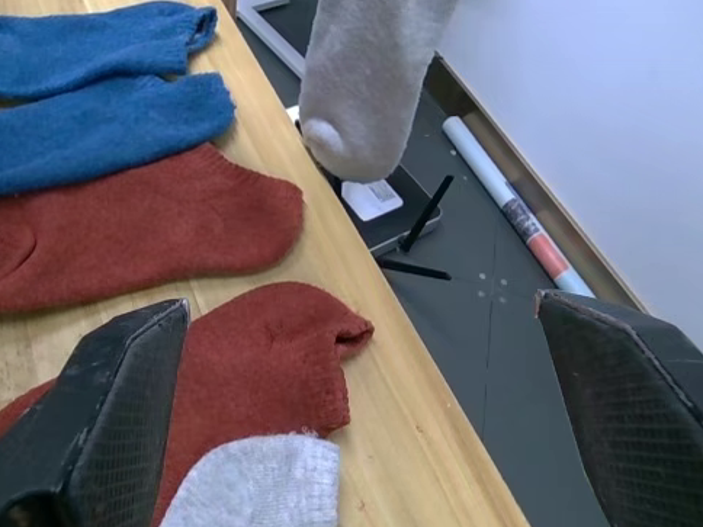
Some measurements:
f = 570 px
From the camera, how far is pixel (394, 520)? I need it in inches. 9.7 inches
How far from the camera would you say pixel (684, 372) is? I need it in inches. 2.8 inches
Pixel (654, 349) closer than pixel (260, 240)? yes
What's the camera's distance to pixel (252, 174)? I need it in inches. 13.0 inches
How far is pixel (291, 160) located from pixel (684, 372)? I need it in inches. 12.0 inches
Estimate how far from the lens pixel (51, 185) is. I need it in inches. 11.7 inches
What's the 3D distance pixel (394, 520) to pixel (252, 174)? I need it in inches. 7.8 inches
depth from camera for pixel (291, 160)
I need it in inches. 14.0 inches
